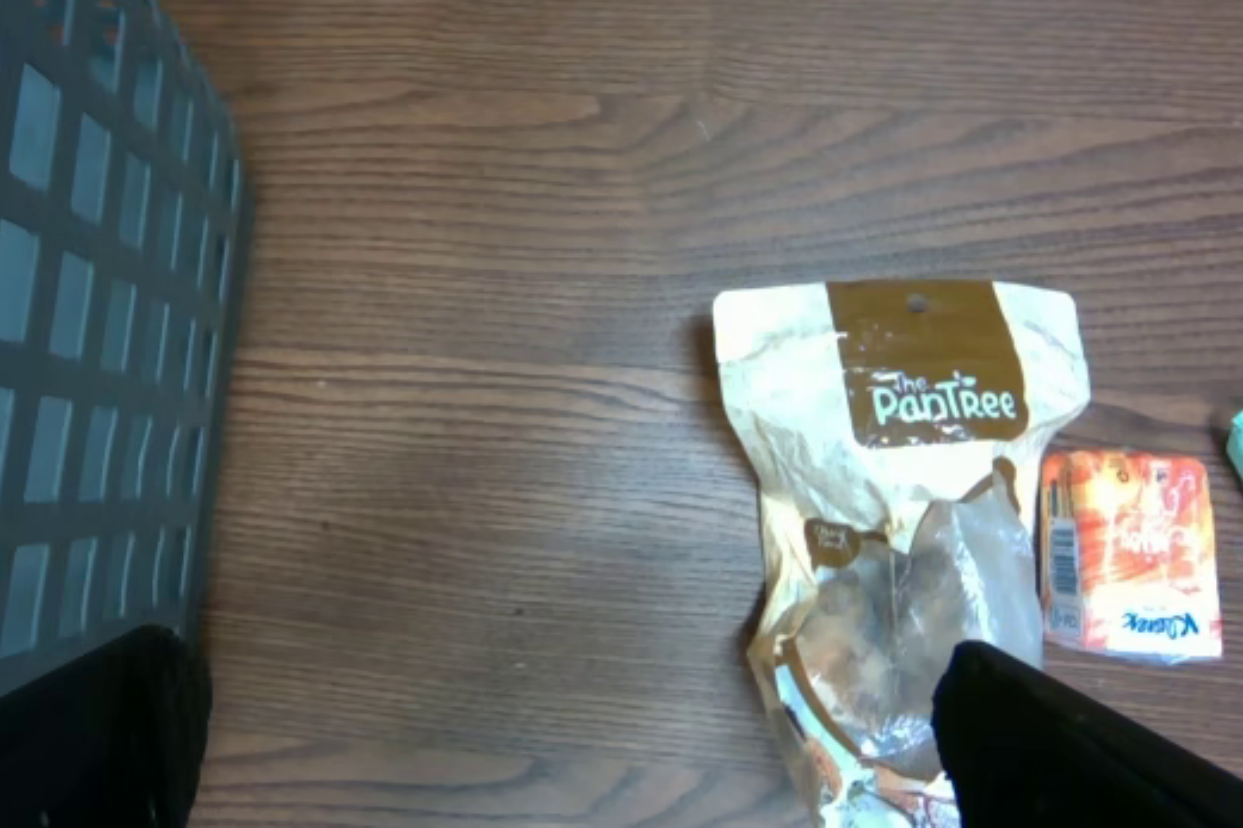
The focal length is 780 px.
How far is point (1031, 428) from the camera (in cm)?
28.0
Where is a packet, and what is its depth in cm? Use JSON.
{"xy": [1129, 561], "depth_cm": 28.9}
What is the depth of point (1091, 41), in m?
0.345
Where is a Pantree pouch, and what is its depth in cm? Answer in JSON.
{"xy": [903, 385], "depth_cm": 28.1}
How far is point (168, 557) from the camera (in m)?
0.279
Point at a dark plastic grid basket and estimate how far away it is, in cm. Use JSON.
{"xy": [27, 199], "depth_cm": 17.6}
